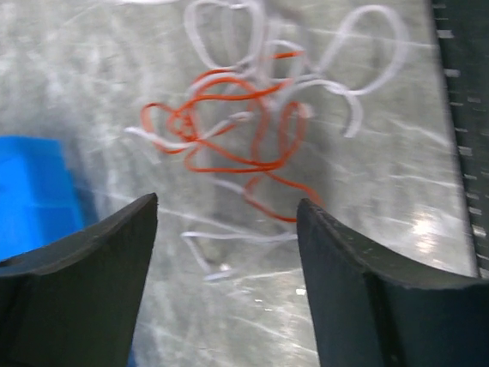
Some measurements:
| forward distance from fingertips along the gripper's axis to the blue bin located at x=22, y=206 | 1.4 centimetres |
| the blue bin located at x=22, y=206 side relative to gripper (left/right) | Left |
